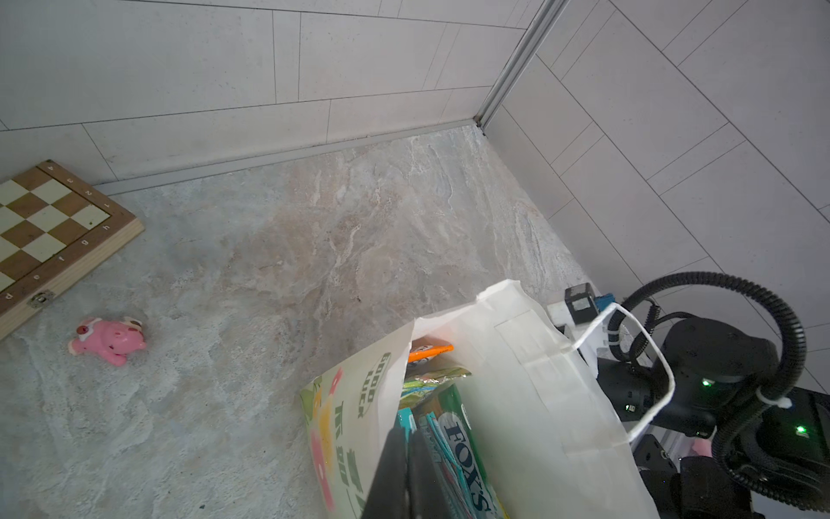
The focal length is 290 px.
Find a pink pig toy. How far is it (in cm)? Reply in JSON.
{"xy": [110, 339], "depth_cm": 30.5}
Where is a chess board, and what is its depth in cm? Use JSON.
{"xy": [65, 228], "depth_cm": 33.3}
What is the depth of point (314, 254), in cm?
45.8
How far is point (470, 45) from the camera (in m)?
0.587
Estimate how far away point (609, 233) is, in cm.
67.2
